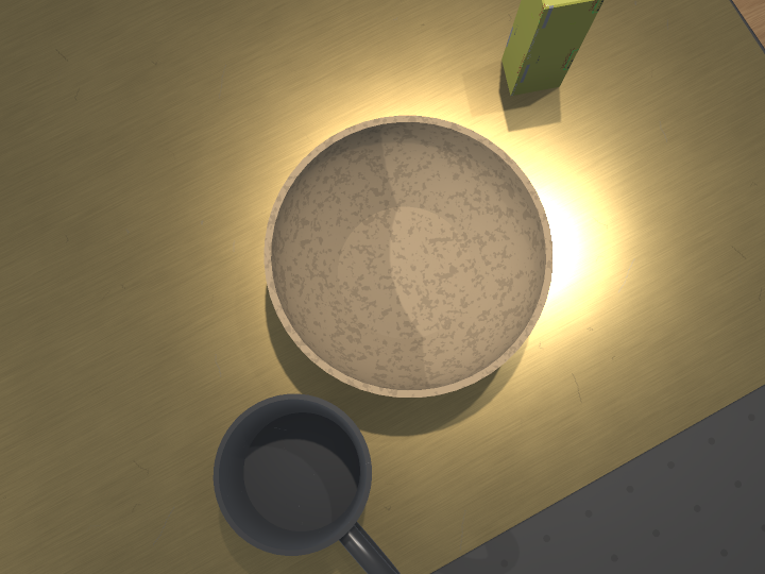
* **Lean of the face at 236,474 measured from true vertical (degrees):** 7 degrees
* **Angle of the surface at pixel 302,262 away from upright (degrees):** 41 degrees
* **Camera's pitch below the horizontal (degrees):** 79 degrees
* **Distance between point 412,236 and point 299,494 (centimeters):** 15.0 cm
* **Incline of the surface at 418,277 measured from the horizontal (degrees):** 0 degrees
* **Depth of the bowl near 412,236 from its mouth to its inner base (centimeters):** 4.7 cm
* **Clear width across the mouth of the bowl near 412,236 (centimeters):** 13.5 cm
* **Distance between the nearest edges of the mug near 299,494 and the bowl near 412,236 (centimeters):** 1.2 cm
